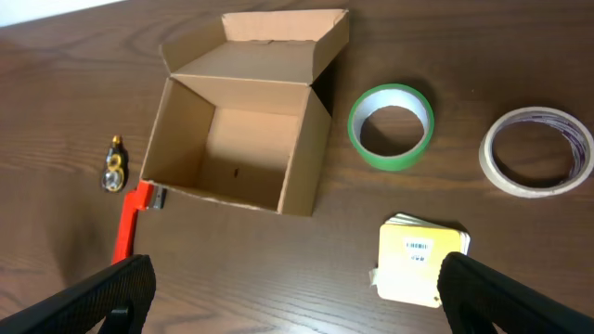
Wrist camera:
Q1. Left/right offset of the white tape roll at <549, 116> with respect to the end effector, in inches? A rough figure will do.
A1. 10 inches to the right

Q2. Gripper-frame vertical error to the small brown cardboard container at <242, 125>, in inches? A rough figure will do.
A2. 2 inches down

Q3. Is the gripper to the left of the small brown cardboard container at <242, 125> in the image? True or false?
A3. false

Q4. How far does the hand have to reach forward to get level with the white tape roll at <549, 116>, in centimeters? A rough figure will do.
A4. 22 centimeters

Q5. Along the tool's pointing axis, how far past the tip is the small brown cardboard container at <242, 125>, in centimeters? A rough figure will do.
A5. 35 centimeters

